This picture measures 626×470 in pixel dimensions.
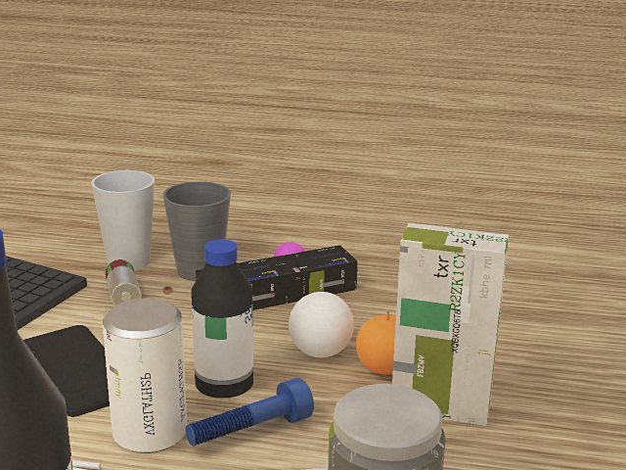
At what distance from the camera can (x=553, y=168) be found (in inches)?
58.76

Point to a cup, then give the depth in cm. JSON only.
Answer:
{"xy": [195, 221], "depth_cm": 108.4}

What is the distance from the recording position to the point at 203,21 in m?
2.437

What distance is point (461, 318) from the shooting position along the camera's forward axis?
2.737 feet

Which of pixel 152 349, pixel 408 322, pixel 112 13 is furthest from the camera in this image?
pixel 112 13

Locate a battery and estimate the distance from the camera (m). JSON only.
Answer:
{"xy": [121, 281], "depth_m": 1.052}

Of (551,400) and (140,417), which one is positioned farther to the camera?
(551,400)

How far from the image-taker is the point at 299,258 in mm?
1100

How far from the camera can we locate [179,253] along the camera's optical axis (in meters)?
1.115

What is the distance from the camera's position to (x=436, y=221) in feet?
4.255

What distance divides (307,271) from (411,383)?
24.1 cm

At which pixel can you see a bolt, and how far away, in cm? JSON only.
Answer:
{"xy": [285, 404], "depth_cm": 85.8}

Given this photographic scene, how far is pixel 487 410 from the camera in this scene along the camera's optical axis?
865mm

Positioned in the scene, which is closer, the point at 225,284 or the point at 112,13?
the point at 225,284

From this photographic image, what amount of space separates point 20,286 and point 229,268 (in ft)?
1.073

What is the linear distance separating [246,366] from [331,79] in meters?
1.134

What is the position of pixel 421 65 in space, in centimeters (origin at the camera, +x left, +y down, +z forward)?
(-23.5, -36.9, 206.8)

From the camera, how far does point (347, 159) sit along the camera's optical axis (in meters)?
1.518

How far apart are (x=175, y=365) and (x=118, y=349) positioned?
0.051m

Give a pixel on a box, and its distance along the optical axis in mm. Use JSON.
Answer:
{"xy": [449, 317], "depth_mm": 837}

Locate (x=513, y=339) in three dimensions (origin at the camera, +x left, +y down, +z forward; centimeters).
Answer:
(-21.4, 11.1, 101.6)
